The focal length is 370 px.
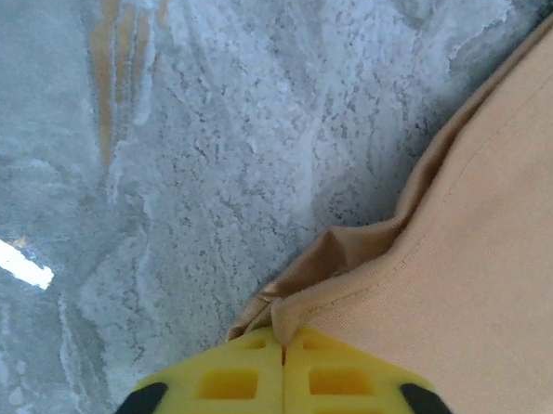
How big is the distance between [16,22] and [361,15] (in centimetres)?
6.6

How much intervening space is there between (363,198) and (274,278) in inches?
1.17

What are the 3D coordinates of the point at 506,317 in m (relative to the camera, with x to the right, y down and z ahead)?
(0.072, 0.035, 0.113)

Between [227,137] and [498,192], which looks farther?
[498,192]

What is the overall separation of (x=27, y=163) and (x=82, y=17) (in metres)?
0.03

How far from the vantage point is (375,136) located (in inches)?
3.44

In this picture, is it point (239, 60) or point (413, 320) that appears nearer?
point (239, 60)

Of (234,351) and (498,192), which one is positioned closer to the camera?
(234,351)

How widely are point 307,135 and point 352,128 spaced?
0.01 metres

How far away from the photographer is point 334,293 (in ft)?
0.29

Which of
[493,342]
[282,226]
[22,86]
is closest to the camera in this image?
[22,86]

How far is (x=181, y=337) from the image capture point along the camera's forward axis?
87 mm

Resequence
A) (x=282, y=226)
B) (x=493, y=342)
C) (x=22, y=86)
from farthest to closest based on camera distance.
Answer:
(x=493, y=342), (x=282, y=226), (x=22, y=86)

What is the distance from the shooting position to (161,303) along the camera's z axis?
8.4 centimetres

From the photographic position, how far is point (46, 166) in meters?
0.07

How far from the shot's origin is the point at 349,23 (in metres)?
0.08

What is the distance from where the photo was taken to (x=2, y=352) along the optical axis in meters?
0.08

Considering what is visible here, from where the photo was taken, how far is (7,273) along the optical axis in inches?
2.87

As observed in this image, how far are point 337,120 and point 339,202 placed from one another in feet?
0.07

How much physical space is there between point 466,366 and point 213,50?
117mm

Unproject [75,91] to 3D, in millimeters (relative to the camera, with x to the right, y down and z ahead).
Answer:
(-38, -22, 68)

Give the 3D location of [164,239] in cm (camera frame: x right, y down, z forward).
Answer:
(-2.5, 0.7, 8.0)

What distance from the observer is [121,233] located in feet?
0.25
